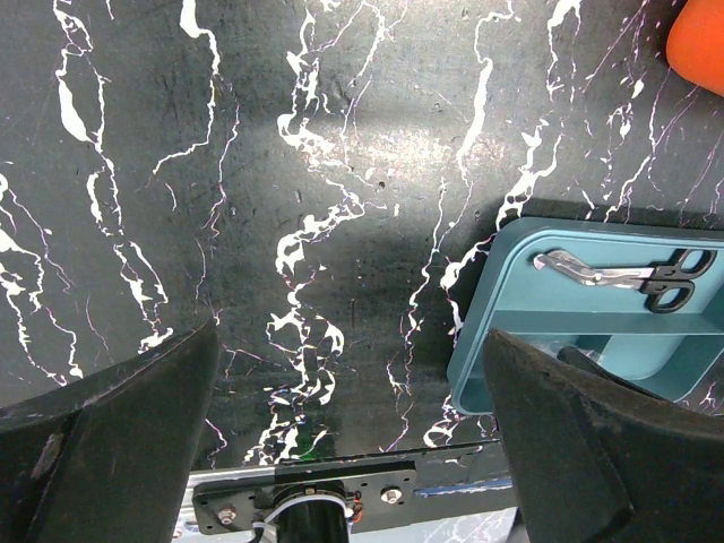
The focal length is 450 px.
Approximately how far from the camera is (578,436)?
0.085 metres

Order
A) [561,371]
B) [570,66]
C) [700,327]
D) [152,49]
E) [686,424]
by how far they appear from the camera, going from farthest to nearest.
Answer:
[700,327], [570,66], [152,49], [561,371], [686,424]

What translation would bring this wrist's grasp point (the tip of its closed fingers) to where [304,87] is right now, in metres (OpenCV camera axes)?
(-0.022, -0.109, 0.064)

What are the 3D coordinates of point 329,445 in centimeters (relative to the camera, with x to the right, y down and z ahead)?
(-2.0, 14.3, 37.1)

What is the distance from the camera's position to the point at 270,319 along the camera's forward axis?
11.32 inches

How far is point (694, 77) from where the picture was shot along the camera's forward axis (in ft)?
0.732

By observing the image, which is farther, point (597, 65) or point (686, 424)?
point (597, 65)

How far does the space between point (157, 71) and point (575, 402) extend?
0.688 ft

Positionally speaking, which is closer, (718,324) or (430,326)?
(430,326)

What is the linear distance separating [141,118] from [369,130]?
11.1 cm

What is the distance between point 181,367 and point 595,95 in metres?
0.248

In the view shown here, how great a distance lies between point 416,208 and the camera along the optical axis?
0.261m

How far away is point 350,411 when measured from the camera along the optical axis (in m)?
0.351

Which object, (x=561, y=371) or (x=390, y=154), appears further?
(x=390, y=154)

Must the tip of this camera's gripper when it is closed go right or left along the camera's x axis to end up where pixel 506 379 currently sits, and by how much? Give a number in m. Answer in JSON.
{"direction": "right", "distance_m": 0.045}

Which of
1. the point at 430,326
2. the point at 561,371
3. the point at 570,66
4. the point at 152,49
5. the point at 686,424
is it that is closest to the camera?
the point at 686,424

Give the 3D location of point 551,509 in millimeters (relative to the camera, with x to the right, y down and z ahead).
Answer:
(43, 52, 96)

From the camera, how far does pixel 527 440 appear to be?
4.31 inches

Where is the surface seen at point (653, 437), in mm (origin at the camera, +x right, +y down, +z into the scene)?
(43, 24, 64)

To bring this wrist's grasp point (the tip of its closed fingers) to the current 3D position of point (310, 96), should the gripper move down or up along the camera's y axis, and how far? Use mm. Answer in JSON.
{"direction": "up", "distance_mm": 106}

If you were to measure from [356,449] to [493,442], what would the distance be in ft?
0.441

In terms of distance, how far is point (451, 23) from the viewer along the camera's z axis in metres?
0.208

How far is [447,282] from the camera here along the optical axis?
0.966 feet

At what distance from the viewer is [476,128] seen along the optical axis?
239 millimetres

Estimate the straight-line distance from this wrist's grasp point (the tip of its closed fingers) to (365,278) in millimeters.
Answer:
134

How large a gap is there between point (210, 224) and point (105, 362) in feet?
0.409
